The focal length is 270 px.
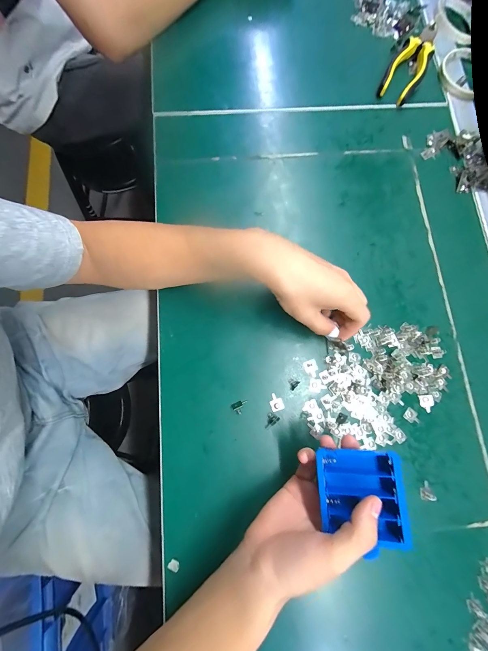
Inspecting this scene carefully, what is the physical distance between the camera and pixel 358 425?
31.6 centimetres

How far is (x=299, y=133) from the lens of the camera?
0.391m

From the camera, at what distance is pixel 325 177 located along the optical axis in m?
0.384

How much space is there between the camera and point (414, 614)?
0.951 ft

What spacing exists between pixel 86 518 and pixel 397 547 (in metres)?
0.418

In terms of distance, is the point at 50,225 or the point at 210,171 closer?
the point at 50,225

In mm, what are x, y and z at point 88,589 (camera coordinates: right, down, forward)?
(-391, 664, 680)

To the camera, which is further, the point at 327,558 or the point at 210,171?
the point at 210,171

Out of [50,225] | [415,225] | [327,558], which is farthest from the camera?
[415,225]

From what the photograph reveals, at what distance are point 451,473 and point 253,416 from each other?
236 millimetres

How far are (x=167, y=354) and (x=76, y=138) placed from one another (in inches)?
26.85

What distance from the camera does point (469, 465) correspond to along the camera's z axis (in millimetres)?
311

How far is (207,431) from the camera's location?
314 mm

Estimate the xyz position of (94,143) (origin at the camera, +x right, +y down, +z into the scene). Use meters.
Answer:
(-0.383, -0.467, 0.693)

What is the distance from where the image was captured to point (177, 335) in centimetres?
33.2

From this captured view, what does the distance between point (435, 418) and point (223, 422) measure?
25.1 centimetres

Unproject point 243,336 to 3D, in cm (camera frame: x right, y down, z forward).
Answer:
(-0.1, 1.3, 33.1)

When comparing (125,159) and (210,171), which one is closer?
(210,171)

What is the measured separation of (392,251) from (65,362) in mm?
499

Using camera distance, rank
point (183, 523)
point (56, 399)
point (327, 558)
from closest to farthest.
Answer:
point (327, 558) < point (183, 523) < point (56, 399)

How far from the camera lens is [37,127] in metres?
0.598

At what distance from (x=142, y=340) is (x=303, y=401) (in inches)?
10.68

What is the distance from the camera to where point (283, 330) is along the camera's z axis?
0.330 meters
